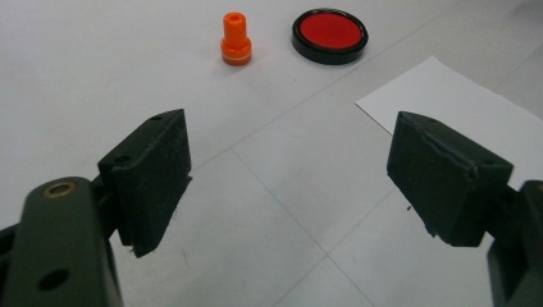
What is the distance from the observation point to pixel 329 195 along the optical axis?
173mm

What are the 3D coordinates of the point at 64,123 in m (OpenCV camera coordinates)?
(-0.144, -0.021, 0.192)

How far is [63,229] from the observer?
0.183ft

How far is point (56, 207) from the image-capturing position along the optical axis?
0.202ft

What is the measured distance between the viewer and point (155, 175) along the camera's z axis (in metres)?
0.080

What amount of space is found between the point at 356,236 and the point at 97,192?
0.134m

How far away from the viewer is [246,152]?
18.7 centimetres

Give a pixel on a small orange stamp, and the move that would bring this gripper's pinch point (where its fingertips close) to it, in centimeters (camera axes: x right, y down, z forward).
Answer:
(236,40), offset (-3.3, -8.6, 11.3)

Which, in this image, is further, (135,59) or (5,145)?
(135,59)

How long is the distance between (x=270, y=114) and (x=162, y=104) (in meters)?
0.082

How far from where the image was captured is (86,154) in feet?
0.588

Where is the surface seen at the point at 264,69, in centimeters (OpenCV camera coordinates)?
(-0.6, -7.1, 23.4)

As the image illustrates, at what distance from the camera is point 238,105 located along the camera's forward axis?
21.0 cm

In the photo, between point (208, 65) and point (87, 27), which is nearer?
point (208, 65)

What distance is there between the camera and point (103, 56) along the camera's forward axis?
9.14 inches

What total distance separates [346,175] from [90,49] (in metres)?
0.236

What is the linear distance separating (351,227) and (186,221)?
0.096 m
